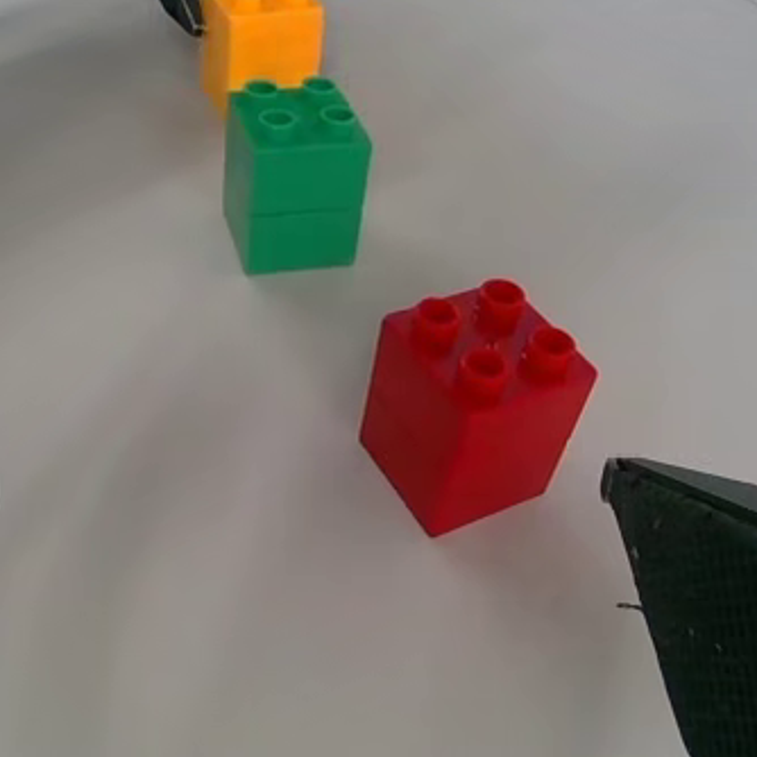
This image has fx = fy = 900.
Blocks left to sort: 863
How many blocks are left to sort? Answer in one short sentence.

There are 863 blocks left to sort.

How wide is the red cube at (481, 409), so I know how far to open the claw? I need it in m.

0.050

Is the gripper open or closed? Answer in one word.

Open

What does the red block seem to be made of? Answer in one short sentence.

It seems to be made of plastic.

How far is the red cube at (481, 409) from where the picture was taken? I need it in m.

0.169

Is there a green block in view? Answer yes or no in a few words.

Yes, there is one.

